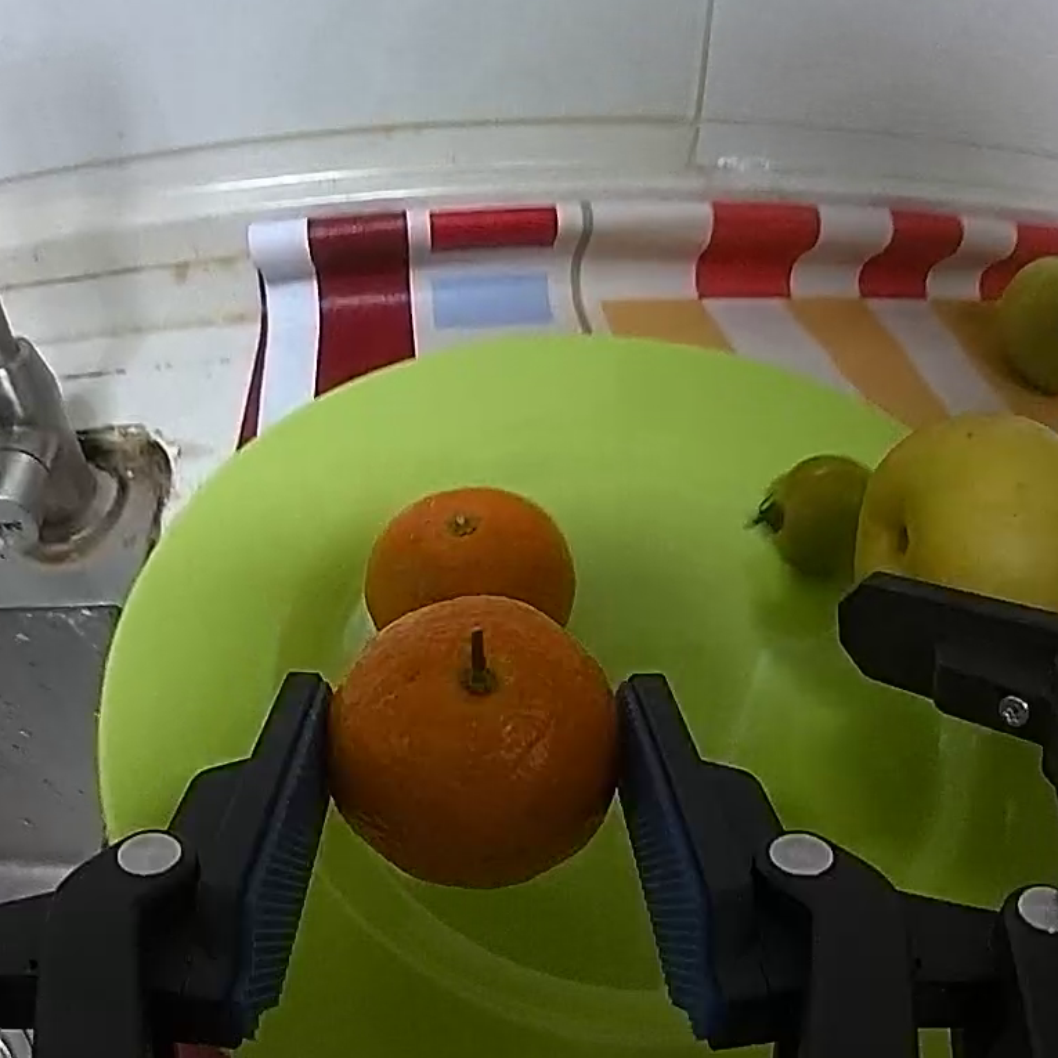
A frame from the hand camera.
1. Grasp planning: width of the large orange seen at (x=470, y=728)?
3.6cm
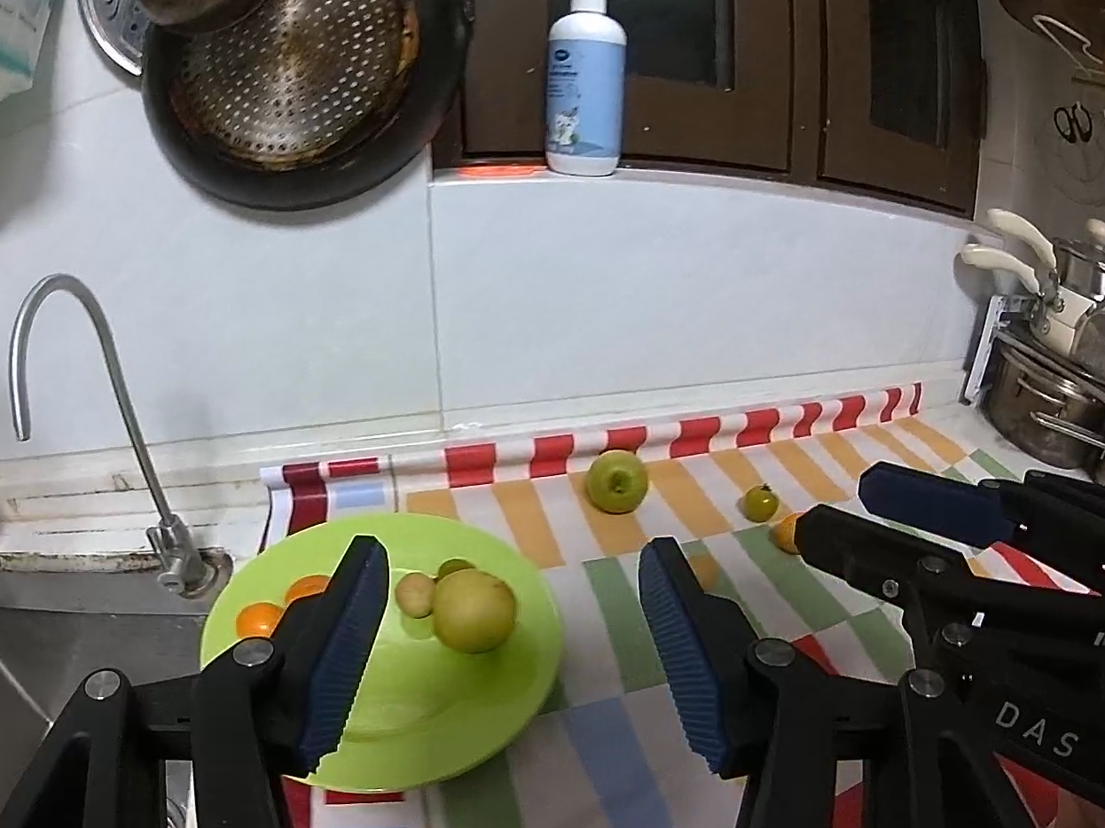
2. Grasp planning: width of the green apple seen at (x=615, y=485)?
4.8cm
